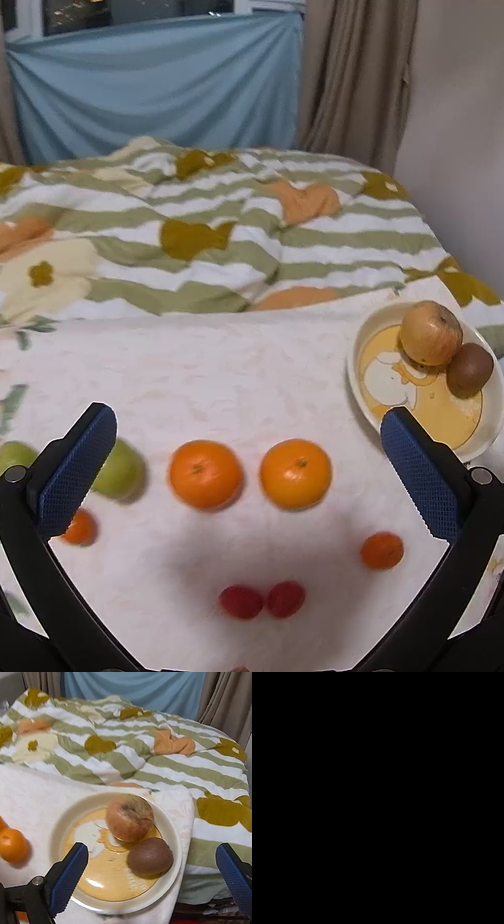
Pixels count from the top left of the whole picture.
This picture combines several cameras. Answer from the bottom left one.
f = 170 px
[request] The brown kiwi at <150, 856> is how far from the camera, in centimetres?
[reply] 21.3 centimetres
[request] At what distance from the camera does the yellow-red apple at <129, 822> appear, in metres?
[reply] 0.219 metres
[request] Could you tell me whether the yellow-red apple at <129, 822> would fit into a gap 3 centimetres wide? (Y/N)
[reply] N
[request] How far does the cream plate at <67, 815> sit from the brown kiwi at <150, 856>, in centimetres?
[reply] 14.9 centimetres
